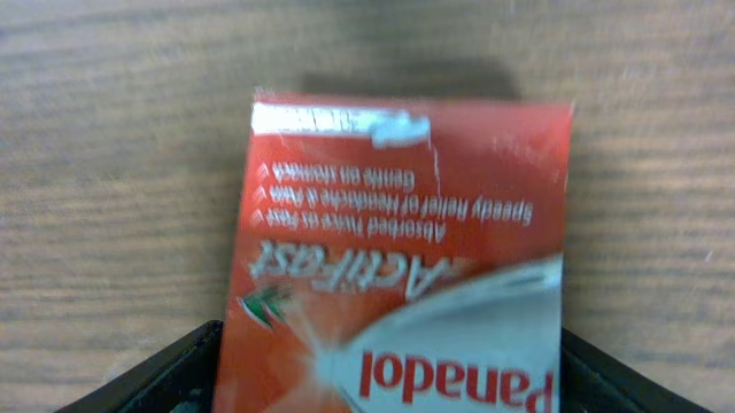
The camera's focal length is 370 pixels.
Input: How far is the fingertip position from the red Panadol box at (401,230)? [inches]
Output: 1.4 inches
